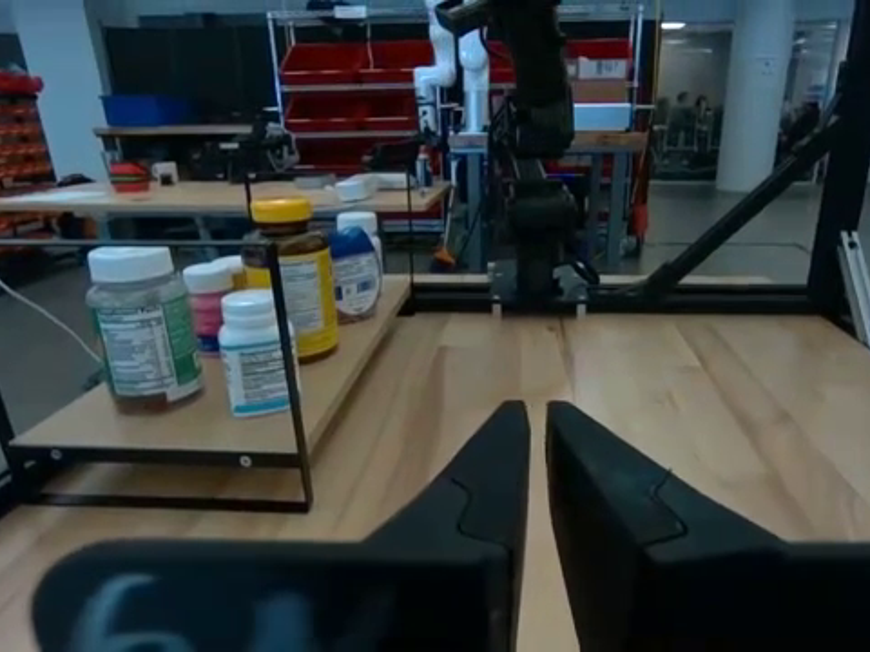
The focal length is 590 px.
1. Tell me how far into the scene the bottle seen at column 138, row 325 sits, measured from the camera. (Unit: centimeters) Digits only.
39.5
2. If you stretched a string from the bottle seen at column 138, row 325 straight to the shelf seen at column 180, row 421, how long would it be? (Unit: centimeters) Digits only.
7.2
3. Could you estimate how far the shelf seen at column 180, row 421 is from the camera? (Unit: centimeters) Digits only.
40.9
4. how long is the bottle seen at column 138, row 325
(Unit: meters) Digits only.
0.109
